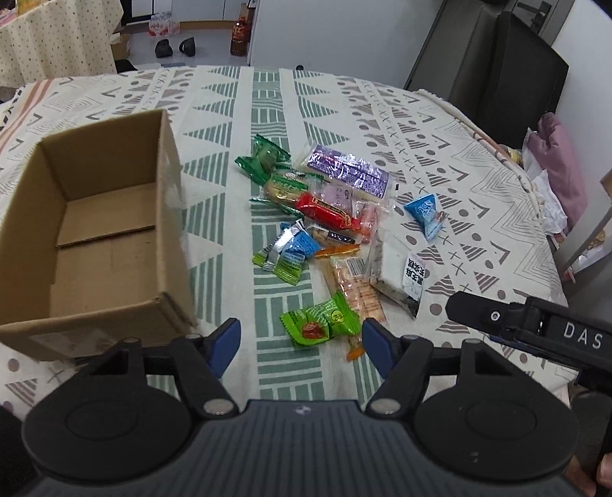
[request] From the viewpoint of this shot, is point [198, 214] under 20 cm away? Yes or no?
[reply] no
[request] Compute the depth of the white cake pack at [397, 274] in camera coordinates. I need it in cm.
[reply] 25.9 cm
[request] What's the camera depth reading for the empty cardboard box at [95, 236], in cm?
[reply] 23.1 cm
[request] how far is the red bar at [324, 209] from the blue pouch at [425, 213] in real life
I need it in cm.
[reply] 14.1 cm
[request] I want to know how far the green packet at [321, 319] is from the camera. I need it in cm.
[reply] 22.5 cm
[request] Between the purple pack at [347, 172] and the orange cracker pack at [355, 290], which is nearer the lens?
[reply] the orange cracker pack
